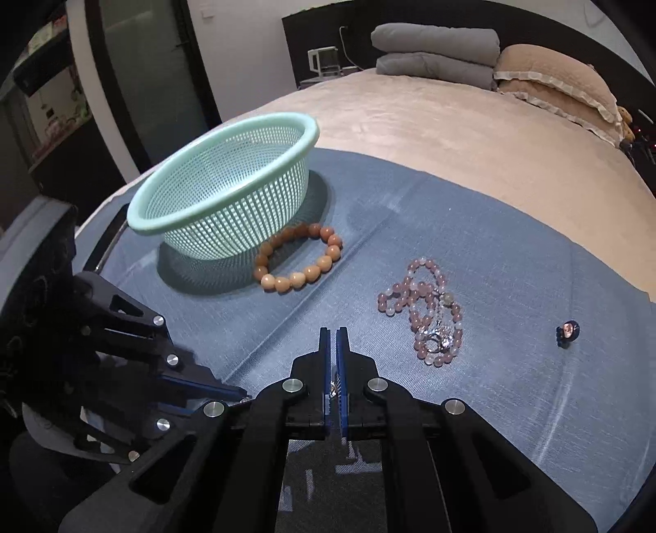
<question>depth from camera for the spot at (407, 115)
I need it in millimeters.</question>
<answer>~424 mm</answer>
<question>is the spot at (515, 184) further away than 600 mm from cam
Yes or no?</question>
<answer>no</answer>
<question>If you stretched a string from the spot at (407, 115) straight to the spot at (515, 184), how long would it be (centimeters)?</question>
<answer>~29.1 cm</answer>
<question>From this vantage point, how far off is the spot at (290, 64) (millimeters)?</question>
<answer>~1617 mm</answer>
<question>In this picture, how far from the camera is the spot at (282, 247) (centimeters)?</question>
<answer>~21.9 cm</answer>
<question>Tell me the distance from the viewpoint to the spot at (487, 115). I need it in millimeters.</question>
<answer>~426 mm</answer>
